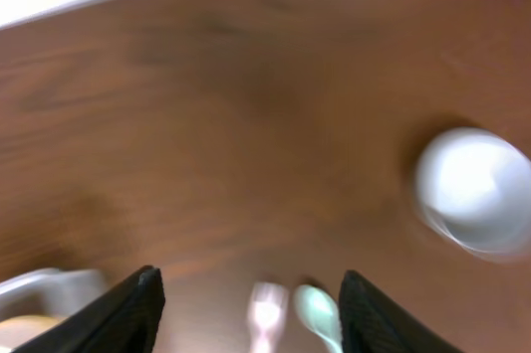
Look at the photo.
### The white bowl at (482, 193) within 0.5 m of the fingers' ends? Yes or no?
Yes.

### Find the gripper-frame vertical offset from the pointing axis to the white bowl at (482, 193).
Down: 0.098 m.

